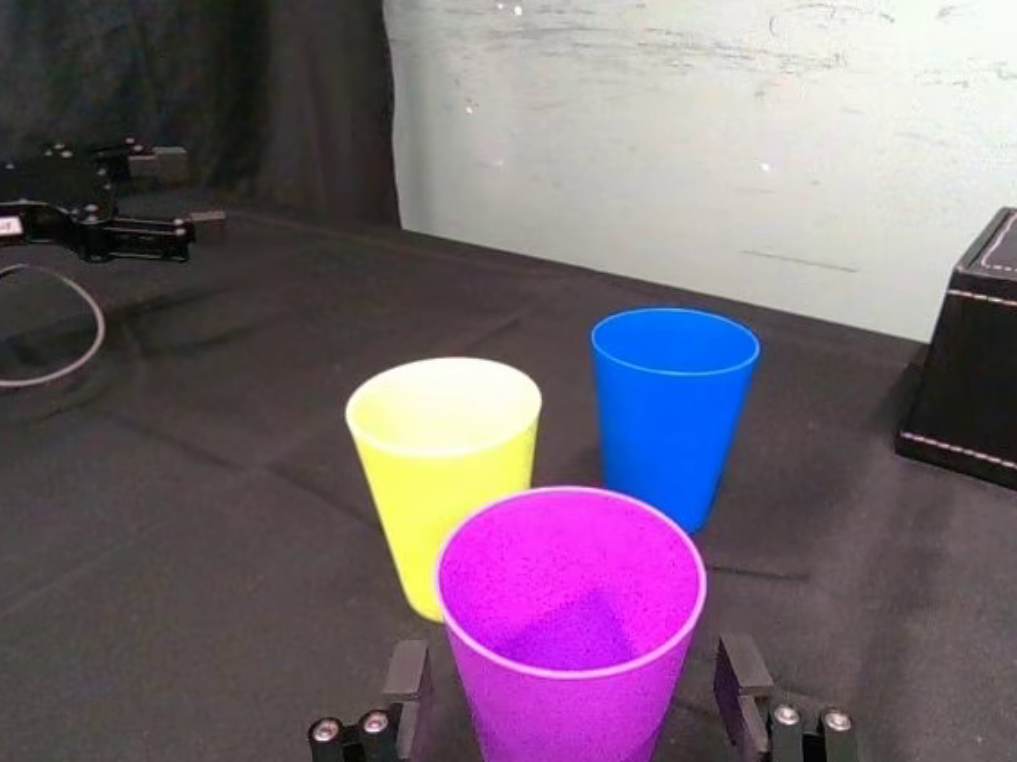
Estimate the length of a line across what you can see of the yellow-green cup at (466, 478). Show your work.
Physical size ≈ 5.6 cm
Edge pixels: (374, 509), (533, 456)
Size in the image = √((533 − 374)² + (509 − 456)²) = 168 px
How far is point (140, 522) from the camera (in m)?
0.31
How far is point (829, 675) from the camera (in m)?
0.24
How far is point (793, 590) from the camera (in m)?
0.27
